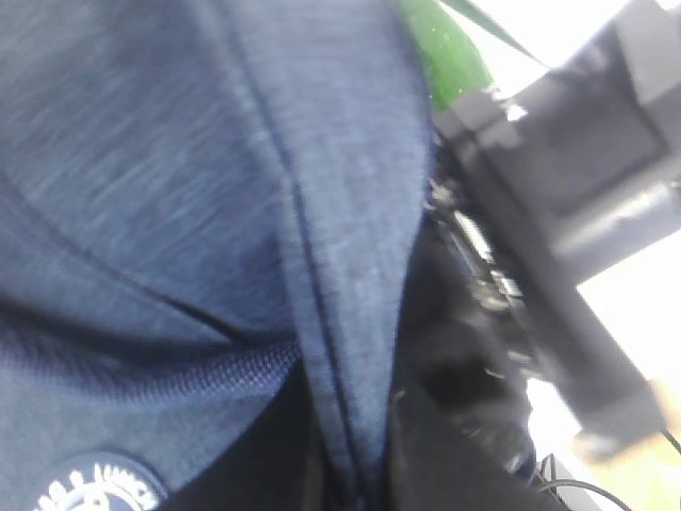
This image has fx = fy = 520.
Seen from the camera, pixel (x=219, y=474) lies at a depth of 7 centimeters.
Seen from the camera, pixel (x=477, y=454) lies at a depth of 8 centimeters.
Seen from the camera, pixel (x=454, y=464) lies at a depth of 7 centimeters.
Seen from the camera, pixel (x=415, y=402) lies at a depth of 9 centimeters.
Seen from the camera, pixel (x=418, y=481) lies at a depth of 7 centimeters.
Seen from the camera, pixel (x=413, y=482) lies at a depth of 7 centimeters.
